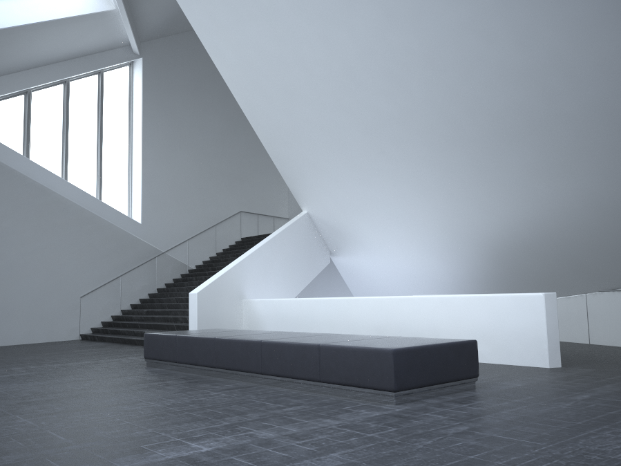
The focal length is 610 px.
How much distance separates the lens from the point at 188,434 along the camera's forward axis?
5178 mm

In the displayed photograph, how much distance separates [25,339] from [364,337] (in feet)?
41.5

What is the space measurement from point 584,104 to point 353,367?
5412 mm

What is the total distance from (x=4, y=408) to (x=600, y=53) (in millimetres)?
8526

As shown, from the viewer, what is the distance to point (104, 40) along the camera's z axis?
767 inches

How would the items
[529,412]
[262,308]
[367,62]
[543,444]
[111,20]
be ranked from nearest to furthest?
[543,444], [529,412], [367,62], [262,308], [111,20]

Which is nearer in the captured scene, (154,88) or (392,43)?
(392,43)

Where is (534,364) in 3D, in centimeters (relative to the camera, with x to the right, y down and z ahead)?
(333, 195, 911)

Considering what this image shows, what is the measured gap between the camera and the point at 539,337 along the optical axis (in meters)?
9.07

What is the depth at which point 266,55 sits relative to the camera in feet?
43.7

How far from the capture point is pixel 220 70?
15.1 metres

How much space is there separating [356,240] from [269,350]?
34.7ft

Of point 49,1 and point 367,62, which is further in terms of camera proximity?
point 49,1

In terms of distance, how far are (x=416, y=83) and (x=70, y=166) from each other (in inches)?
501

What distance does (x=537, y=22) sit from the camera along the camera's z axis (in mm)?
8385

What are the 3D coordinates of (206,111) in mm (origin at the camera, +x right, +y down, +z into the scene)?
(-4083, -4747, 23961)

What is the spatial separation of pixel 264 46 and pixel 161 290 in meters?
10.6

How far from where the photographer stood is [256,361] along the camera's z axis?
8.07 meters

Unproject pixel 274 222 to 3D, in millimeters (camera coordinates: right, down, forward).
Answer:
(-1588, -475, 27105)

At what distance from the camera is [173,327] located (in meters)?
15.6

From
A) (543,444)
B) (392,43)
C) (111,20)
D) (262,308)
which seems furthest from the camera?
(111,20)

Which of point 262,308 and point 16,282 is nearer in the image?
point 262,308

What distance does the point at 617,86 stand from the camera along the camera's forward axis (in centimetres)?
840
